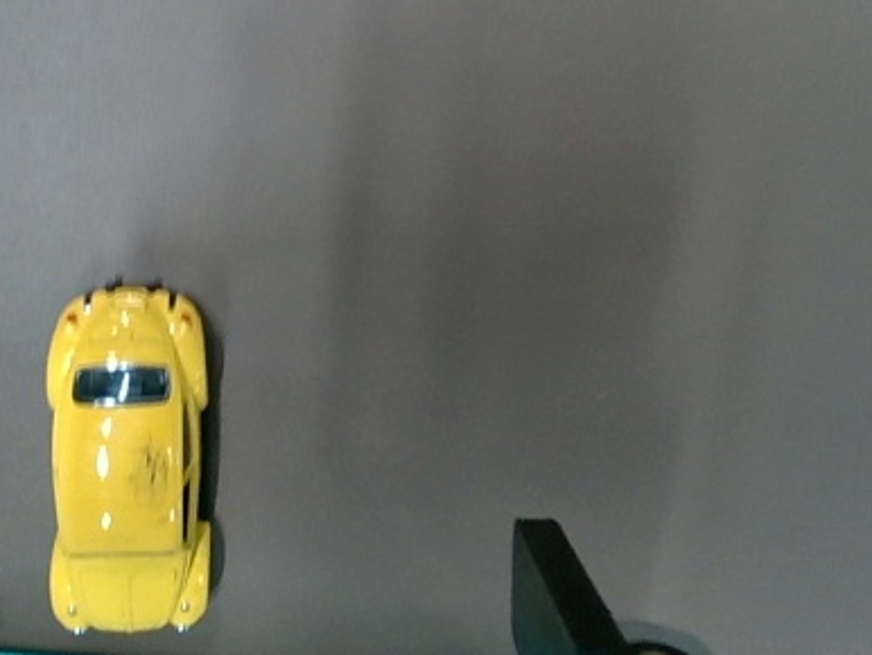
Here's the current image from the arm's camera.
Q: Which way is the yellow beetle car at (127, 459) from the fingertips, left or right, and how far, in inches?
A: Something like 1.5 in left.
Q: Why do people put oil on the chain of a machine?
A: Oil reduces friction and wear and helps keep the chain from rusting.
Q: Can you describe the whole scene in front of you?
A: A yellow toy car sits on a plain grey surface at the left of the view. A dark gripper finger reaches in from the bottom edge, and the rest of the surface is mostly empty.
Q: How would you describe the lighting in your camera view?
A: Dim and uneven, with soft shadows.
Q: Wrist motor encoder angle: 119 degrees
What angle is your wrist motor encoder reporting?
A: The wrist motor encoder reports 119 degrees.
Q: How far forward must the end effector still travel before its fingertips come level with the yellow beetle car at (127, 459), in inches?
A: Approximately 2.7 in.
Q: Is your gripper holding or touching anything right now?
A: No, the visible gripper finger does not appear to be holding or touching any object.
